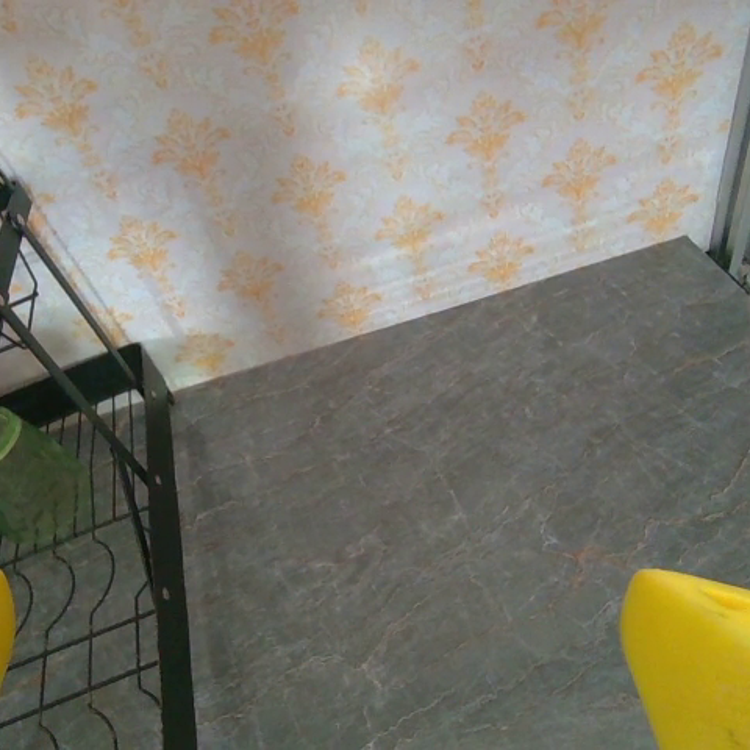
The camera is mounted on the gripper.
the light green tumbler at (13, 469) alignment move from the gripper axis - 0.229 metres to the left, then 0.196 metres down
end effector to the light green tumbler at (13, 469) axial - 0.311 metres
